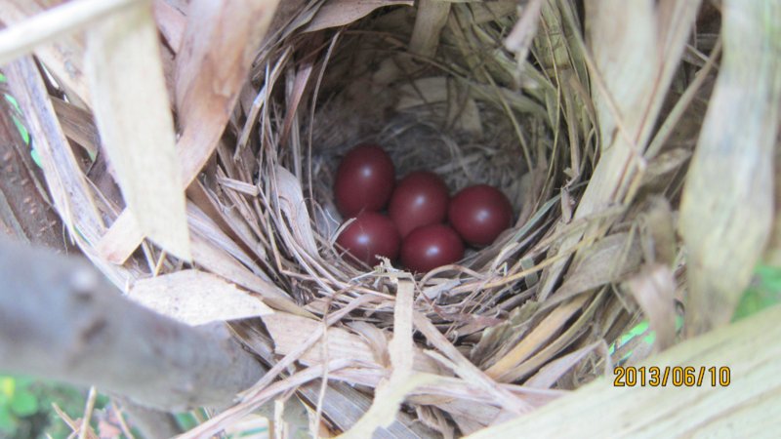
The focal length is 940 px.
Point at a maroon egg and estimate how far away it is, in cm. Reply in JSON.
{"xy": [363, 180], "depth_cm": 20.8}
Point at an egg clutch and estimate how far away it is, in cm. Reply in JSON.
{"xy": [412, 214], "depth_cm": 21.3}
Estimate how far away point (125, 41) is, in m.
0.11
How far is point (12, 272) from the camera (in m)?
0.09
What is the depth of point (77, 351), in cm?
9.7
